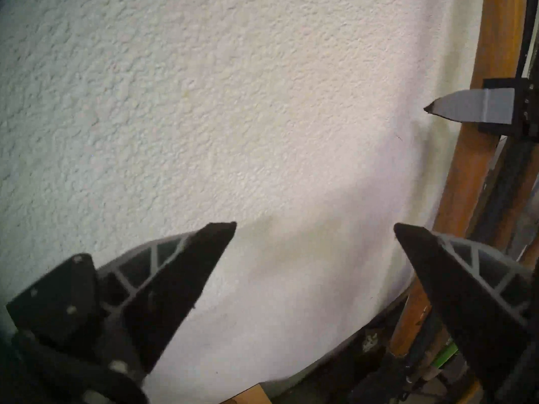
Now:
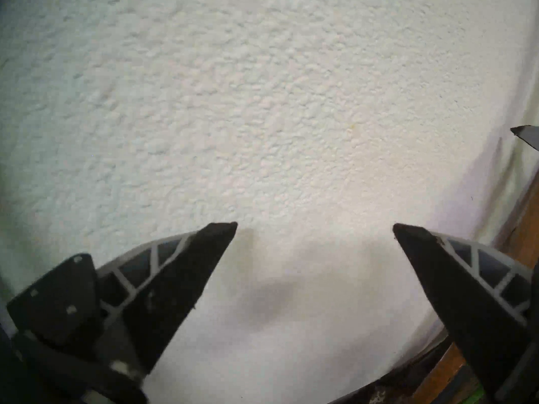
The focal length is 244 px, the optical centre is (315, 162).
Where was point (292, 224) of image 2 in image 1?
[166, 213]
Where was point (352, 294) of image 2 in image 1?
[286, 260]
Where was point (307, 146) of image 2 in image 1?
[137, 131]
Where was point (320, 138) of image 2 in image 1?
[149, 118]
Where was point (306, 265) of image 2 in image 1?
hidden
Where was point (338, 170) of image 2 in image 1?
[194, 147]
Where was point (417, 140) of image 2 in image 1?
[292, 92]
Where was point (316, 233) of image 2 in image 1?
[202, 215]
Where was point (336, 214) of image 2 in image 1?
[218, 192]
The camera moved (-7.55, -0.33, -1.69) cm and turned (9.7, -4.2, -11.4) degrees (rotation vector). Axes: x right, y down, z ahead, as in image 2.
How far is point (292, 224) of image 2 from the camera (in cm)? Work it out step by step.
Match in image 1: (166, 213)
Lens distortion: too large to triangulate
Estimated depth ≈ 16.5 cm
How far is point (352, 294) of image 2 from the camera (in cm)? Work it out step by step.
Match in image 1: (286, 260)
Lens distortion: small
Corrected for the turn = (286, 260) rotated by (-9.7, 4.2, 11.4) degrees = (278, 304)
Shift in x = 278 - 352 = -74 px
Pixels from centre = 278 - 315 = -37 px
Depth = (focal length * move right - pixels from centre * move ahead) / shift = (244 * (-7.55) - (-37) * (-1.69)) / (-74) = (-1842.2 - 62.53) / (-74) = -1904.73 / (-74) = 25.7 cm
